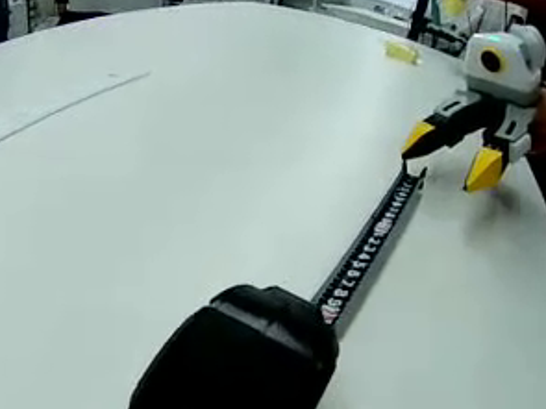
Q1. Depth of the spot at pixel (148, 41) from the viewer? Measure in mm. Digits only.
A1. 726

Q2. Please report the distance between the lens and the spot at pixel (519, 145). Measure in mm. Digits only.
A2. 321

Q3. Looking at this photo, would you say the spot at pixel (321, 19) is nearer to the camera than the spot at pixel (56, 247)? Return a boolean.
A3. False

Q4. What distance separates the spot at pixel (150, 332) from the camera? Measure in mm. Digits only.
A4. 182

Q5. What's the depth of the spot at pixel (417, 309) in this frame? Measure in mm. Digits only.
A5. 229

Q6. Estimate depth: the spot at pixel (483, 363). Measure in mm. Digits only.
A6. 202

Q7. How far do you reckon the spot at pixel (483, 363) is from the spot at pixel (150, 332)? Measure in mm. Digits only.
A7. 199

